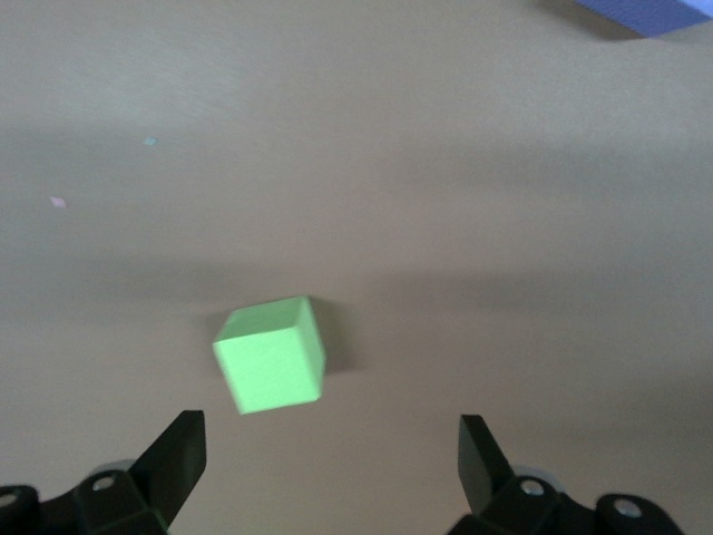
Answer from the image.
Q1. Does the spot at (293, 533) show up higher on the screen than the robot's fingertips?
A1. No.

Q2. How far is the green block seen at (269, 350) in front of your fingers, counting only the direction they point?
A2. Roughly 5.4 inches ahead of the tips.

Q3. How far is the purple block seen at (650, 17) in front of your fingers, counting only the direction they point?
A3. Roughly 4.5 inches ahead of the tips.

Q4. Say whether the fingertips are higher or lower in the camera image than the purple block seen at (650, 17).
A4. The fingertips are lower in the camera image.

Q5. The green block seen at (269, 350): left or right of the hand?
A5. Pretty sure it's left.

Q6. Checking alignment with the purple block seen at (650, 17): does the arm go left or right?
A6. Right, no doubt.

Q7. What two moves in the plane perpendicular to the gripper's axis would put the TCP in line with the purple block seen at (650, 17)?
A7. Move the gripper 7.3 inches right and 8.2 inches up.

